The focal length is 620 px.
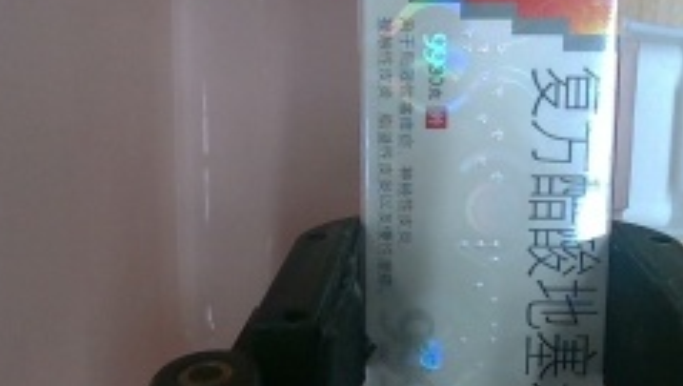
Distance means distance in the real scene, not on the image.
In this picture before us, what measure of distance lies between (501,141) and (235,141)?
0.619ft

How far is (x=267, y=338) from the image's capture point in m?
0.07

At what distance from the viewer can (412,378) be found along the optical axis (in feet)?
0.31

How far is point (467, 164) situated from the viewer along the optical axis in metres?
0.09

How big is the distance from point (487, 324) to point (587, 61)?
1.66 inches

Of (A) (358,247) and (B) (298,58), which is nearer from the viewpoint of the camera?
(A) (358,247)

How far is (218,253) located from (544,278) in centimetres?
20.0

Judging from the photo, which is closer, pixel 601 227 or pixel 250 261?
pixel 601 227

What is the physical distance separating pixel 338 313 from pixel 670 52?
103 mm

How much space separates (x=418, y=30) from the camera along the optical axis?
0.311ft

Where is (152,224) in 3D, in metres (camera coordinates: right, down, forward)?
(-0.076, 0.014, 0.268)

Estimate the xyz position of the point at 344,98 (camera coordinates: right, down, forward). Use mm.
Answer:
(2, -37, 255)

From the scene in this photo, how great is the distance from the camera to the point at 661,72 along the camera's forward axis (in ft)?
0.44

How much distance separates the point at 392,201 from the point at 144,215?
0.618 ft

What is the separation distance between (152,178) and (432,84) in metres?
0.19

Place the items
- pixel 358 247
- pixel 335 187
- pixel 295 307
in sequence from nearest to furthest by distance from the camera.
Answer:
pixel 295 307
pixel 358 247
pixel 335 187

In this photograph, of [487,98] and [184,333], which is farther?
[184,333]

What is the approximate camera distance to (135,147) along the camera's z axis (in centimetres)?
25.7

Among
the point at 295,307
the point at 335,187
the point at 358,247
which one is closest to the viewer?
the point at 295,307

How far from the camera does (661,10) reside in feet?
0.73

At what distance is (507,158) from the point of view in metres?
0.09

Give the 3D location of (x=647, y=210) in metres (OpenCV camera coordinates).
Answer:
(0.071, 0.004, 0.136)

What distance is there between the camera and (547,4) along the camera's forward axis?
3.56 inches
